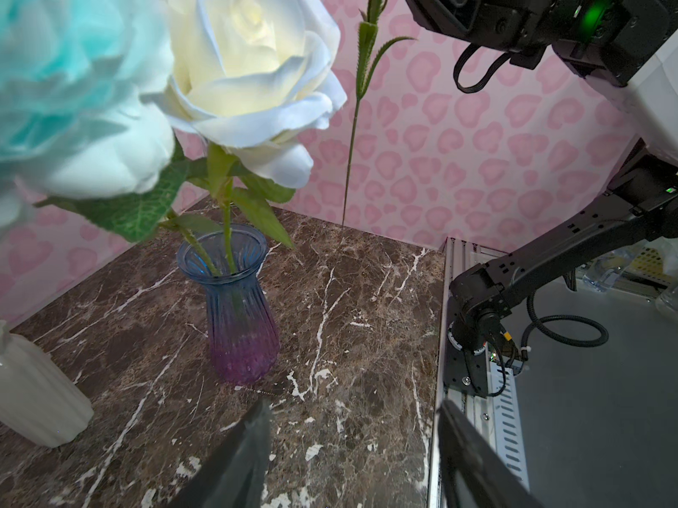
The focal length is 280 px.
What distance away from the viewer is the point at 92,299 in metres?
0.57

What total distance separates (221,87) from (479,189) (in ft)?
2.36

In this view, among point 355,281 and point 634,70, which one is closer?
point 634,70

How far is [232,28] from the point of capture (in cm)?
9.6

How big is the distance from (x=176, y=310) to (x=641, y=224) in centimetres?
73.1

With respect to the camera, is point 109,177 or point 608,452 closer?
point 109,177

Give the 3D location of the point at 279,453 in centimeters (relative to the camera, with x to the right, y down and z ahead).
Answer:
(-8.0, 25.3, 39.1)

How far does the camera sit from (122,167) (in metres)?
0.07

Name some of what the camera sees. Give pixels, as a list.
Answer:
- stem (353,132)

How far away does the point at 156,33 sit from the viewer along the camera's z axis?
0.07 metres

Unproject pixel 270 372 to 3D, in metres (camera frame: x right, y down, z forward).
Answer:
(-0.111, 0.183, 0.475)

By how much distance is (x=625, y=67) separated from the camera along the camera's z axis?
228mm

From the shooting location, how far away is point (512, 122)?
1.934ft

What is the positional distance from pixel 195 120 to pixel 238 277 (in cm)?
25.7

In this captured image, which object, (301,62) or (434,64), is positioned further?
(434,64)

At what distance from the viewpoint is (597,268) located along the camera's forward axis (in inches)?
25.44

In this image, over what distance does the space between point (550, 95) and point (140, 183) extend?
2.359 ft

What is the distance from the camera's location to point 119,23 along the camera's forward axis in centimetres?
6.4
